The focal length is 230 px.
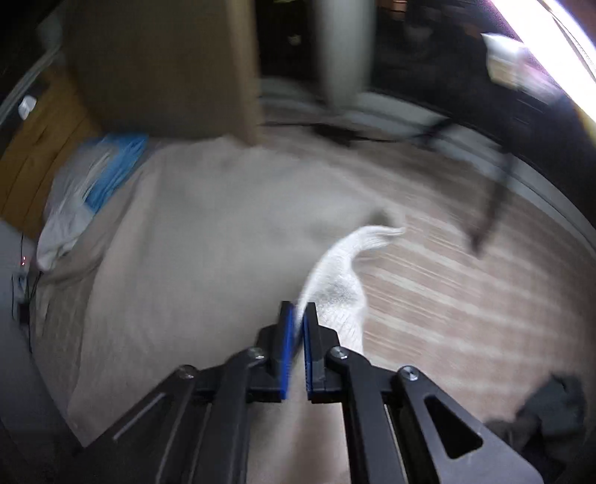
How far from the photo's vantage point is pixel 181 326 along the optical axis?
22.9 centimetres

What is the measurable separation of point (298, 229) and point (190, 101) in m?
0.237

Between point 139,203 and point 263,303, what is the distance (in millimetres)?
270

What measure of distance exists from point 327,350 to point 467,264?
0.240m

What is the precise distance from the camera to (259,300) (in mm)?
231

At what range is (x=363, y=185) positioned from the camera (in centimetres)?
27.1

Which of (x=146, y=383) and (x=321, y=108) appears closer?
(x=146, y=383)

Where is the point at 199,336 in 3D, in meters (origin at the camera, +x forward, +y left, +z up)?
(0.223, 0.107, -0.094)

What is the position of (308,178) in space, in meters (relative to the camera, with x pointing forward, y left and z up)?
(0.280, -0.014, 0.091)

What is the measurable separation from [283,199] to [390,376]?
0.768 feet

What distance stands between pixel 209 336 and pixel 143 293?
0.386 ft

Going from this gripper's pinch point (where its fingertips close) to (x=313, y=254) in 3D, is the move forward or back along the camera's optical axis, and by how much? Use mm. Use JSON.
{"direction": "forward", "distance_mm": 112}

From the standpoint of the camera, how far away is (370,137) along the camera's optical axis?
300 millimetres

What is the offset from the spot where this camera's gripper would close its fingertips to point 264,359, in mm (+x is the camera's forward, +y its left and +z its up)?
(-53, 13, -3)

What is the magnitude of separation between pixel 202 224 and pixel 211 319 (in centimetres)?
12.2

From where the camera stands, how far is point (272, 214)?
26.5 centimetres

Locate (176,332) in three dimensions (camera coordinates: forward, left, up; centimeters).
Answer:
(22.7, 14.1, -9.6)

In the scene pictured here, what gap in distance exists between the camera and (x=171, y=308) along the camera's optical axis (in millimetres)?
239

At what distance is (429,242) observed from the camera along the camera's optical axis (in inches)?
9.34

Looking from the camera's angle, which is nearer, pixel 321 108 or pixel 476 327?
pixel 476 327

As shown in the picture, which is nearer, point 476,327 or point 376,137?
point 476,327

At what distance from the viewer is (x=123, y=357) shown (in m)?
0.220

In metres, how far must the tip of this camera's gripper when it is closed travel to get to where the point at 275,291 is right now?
0.106

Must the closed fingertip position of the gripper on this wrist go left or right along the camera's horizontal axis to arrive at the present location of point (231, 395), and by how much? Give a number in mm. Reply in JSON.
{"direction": "left", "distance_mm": 21}

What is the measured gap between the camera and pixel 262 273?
241mm
